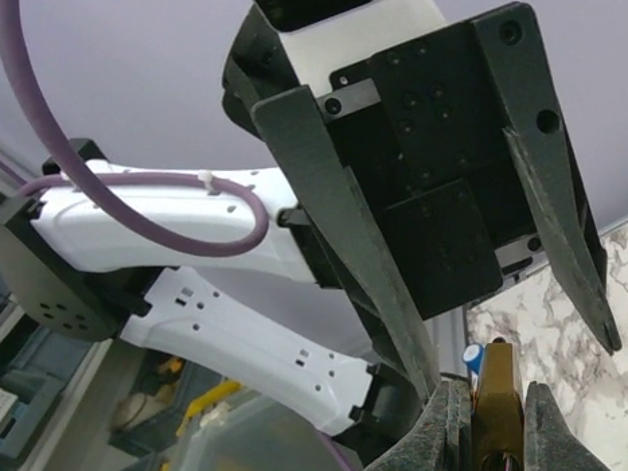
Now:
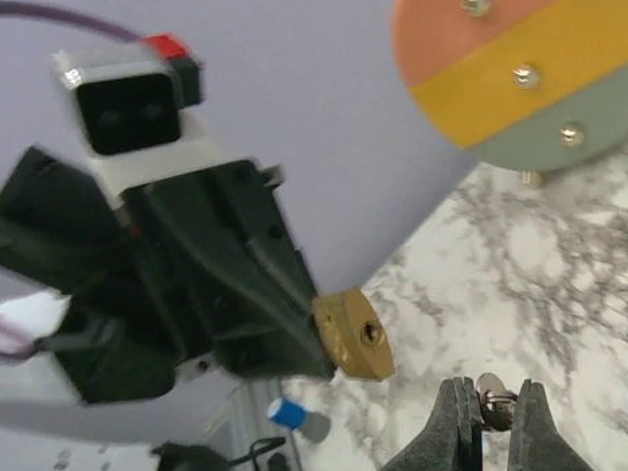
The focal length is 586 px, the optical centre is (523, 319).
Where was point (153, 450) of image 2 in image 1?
[369, 367]
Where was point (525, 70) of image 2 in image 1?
out of view
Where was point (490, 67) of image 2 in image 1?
out of view
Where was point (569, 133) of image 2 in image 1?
out of view
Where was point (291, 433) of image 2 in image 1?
[471, 374]
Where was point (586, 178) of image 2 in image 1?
out of view
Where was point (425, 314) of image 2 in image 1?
out of view
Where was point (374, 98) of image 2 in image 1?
out of view
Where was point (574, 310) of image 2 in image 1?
out of view
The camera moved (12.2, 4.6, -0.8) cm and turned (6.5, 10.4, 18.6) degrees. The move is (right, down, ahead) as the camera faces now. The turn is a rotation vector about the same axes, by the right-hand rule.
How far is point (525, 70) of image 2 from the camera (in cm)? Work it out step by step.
In image 1: out of view, so can't triangulate
Estimated depth ≈ 50.8 cm
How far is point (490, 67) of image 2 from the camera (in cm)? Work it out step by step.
In image 1: out of view, so can't triangulate
Estimated depth ≈ 51.4 cm
